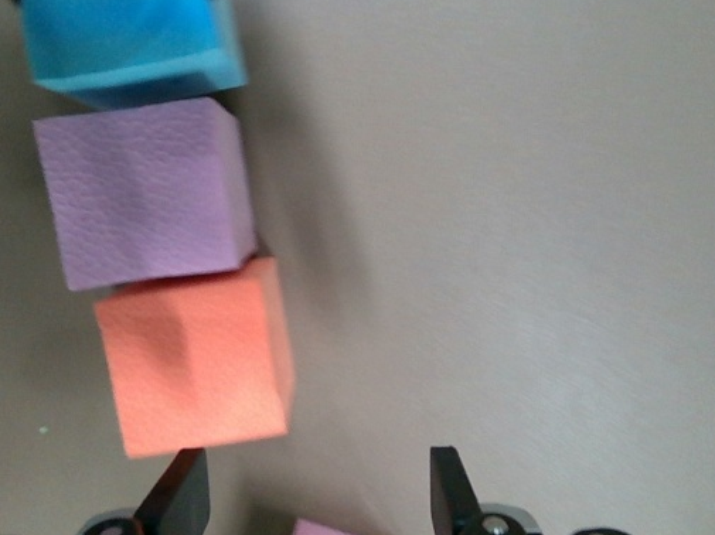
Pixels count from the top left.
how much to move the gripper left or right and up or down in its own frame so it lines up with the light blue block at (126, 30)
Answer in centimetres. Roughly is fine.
left 6 centimetres, up 13 centimetres
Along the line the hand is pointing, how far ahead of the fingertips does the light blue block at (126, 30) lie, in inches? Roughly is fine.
1 inch
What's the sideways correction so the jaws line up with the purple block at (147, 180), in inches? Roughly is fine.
left 2 inches
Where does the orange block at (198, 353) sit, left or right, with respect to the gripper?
left
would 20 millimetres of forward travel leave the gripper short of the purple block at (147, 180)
yes
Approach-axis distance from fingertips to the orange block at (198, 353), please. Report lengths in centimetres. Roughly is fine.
3 centimetres
